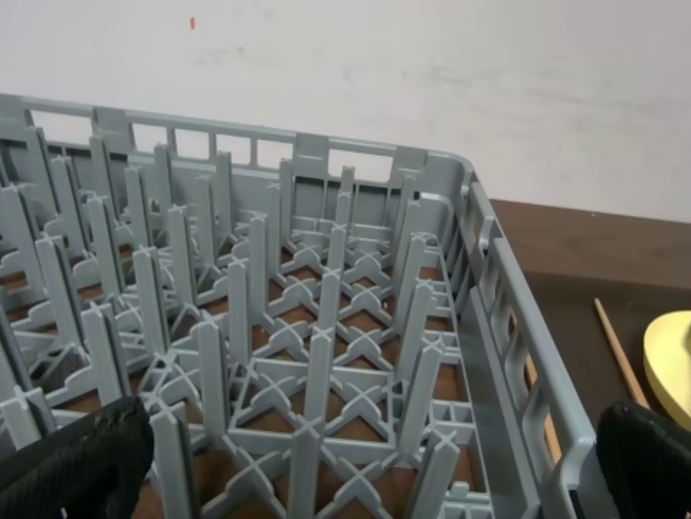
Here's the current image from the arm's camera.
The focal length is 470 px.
Q: If the camera wanted to lean toward the wooden chopstick @ <631, 381>, which way would it lean, right or left?
A: right
Q: Measuring the gap starting at the wooden chopstick @ <631, 381> and ending at the gripper, which direction would the ruler point, from the camera's view, left or right?
A: left
Q: Turning the camera which way, right or left, would succeed in moving the plate @ <675, 372> toward the centre of the frame?
A: right
